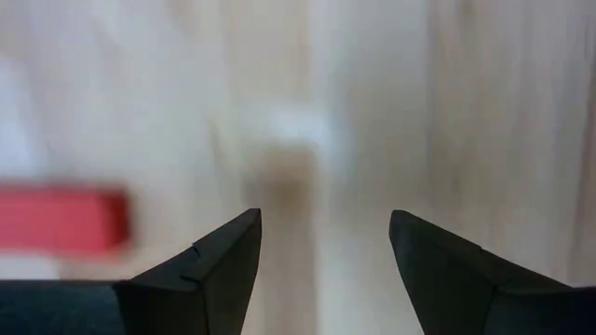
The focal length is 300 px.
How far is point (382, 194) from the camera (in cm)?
11.8
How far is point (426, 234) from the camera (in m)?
0.08
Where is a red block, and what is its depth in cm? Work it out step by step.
Location: (60, 221)
Endpoints: (64, 187), (64, 254)
Size in pixels = 254 - 187 = 67 px
Physical size ≈ 2.9 cm
Depth = focal length × physical size / size in pixels = 300 × 2.9 / 67 = 13.0 cm
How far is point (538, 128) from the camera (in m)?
0.10
